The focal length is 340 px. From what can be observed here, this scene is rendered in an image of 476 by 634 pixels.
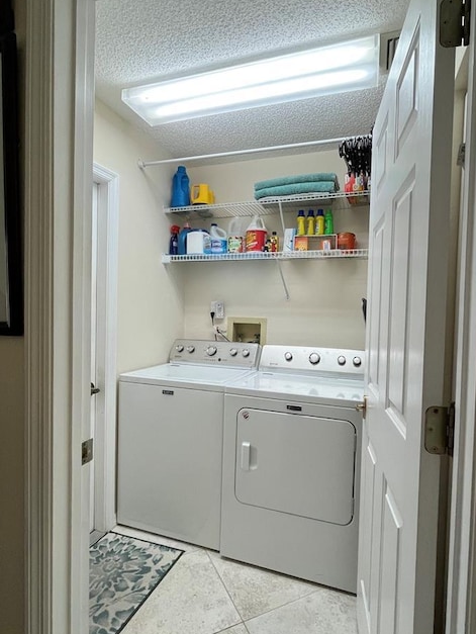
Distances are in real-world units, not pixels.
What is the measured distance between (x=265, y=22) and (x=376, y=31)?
1.55 ft

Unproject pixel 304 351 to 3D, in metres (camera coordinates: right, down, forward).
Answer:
(0.45, 0.23, 2.25)

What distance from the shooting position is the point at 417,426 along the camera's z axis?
66 centimetres

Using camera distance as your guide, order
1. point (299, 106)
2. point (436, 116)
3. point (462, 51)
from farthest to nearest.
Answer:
1. point (299, 106)
2. point (462, 51)
3. point (436, 116)

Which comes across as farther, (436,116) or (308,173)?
(308,173)

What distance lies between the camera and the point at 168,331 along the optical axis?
2.66m

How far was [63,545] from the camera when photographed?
32.9 inches

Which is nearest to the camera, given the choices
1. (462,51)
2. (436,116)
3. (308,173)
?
(436,116)

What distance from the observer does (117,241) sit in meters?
2.18

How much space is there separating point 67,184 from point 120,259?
141cm

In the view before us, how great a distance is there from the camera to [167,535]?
2.06 meters

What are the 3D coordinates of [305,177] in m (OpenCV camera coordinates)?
(0.43, -0.86, 2.14)

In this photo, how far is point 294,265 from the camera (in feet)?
8.08

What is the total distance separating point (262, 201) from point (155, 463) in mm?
1766

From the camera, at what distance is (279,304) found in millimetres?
2519

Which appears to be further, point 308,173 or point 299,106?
point 308,173

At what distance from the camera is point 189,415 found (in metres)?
1.98

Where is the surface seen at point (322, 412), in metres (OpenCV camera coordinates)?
(0.42, 0.47, 1.66)

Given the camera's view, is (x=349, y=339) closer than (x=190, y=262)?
Yes

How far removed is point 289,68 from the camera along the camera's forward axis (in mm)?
1633

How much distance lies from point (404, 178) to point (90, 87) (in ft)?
2.72

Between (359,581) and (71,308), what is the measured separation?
1.57 m

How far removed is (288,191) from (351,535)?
1.93 meters
